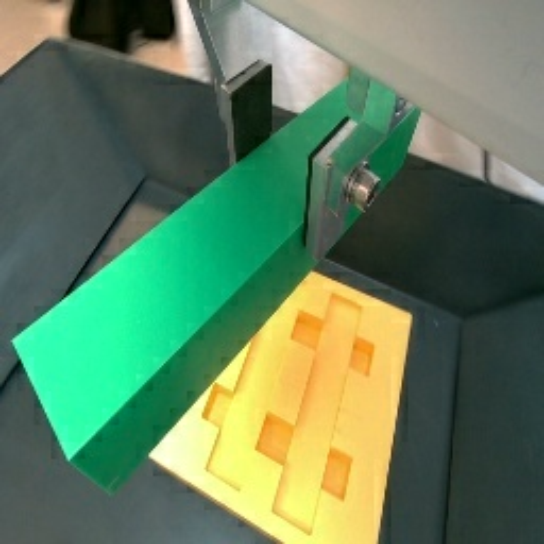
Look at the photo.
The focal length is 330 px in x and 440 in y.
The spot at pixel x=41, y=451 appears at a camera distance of 0.39 metres.
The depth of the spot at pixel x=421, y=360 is 0.44 metres.
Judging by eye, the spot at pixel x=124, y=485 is 0.37 metres from the camera.
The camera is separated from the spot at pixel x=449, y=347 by 0.44 metres.
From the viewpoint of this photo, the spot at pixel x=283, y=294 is 0.16 metres away.
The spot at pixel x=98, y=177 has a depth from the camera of 0.53 metres.
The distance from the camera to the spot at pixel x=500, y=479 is 0.33 metres.
